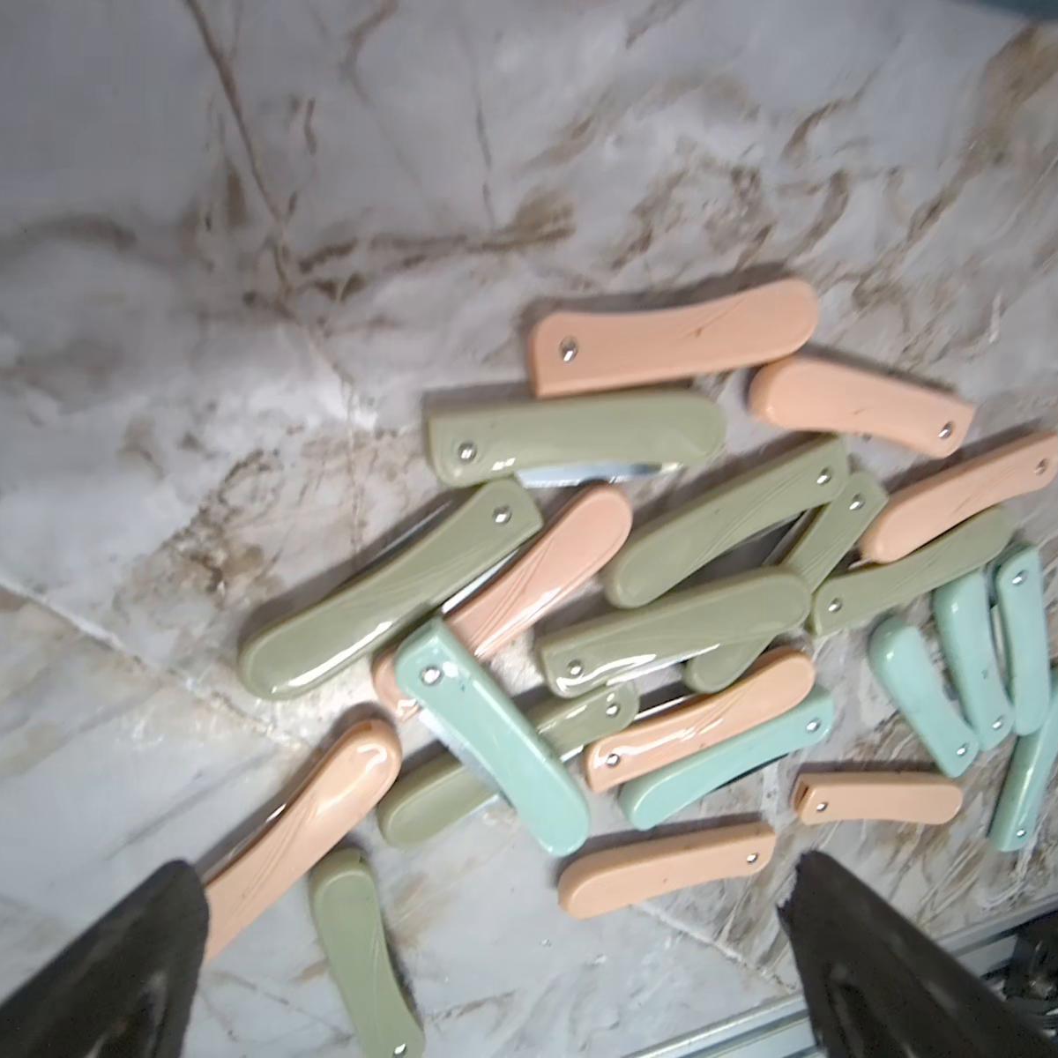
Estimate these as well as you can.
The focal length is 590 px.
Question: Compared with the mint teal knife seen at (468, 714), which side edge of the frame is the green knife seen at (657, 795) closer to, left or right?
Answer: right

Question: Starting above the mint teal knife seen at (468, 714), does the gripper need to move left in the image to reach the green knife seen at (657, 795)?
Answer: no

